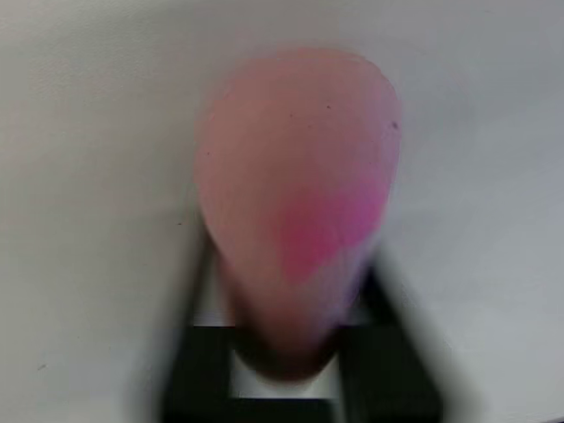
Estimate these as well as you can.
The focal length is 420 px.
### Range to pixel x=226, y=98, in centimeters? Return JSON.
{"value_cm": 12.3}

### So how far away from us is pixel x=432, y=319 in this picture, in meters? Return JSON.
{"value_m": 0.183}

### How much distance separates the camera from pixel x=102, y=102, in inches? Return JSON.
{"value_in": 4.7}

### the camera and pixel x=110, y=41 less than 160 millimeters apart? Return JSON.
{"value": true}

